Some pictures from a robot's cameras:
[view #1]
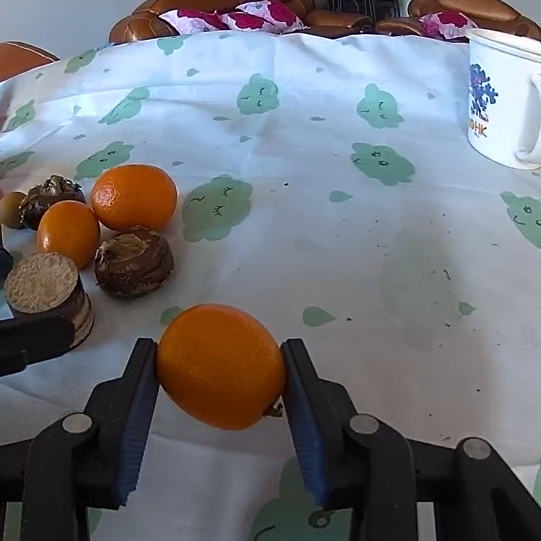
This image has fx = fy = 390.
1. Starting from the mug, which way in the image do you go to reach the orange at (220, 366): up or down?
down
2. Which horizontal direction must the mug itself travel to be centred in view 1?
left
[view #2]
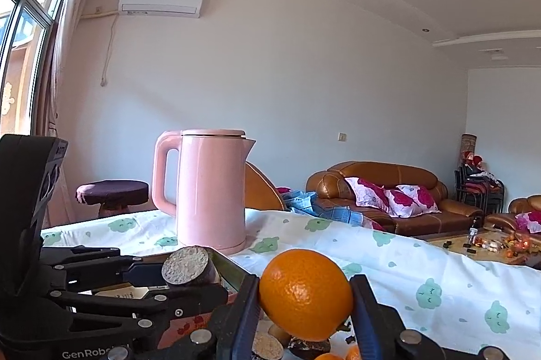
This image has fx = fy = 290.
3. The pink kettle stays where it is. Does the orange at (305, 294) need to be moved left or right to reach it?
left
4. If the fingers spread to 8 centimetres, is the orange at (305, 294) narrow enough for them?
yes
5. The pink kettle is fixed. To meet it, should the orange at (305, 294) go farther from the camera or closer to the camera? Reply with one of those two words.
farther
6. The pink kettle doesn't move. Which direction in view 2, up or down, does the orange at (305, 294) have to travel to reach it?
up
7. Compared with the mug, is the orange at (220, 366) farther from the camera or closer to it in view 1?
closer
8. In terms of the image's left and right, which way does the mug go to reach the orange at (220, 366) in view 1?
left
